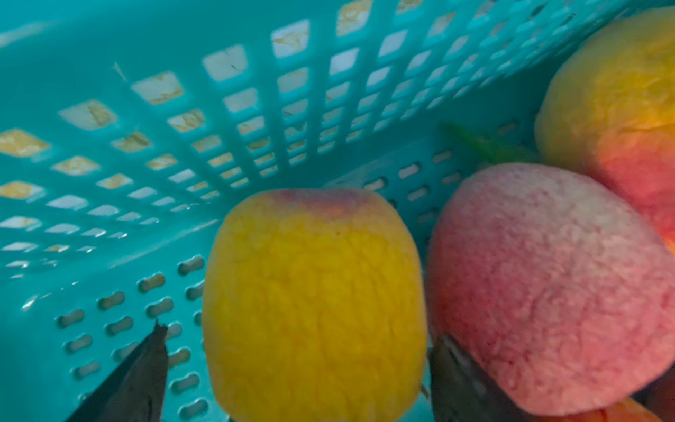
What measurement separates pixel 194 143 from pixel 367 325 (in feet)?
0.186

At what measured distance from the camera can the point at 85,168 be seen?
2.64 inches

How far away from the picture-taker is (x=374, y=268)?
9.1 centimetres

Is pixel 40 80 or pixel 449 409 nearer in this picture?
pixel 40 80

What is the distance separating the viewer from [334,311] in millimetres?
87

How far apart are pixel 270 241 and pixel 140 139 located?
38mm

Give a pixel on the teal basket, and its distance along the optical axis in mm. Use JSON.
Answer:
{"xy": [98, 17], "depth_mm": 37}

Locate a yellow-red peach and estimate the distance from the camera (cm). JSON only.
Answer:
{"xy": [674, 128], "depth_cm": 10.6}

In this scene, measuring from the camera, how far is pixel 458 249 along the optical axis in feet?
0.374

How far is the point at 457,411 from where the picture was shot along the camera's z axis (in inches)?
3.63

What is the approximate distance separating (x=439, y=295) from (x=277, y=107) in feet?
0.240

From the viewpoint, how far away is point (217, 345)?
0.092 m

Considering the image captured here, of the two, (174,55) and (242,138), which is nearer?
(174,55)

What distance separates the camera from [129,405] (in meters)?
0.077

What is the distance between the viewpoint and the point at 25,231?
0.271 feet

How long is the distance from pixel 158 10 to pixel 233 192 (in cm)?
8.7

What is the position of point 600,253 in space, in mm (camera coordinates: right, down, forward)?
(64, 9, 100)

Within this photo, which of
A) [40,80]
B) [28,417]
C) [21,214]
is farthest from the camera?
[28,417]

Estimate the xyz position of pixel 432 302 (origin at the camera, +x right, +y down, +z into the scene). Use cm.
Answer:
(2.8, 2.5, 11.9)
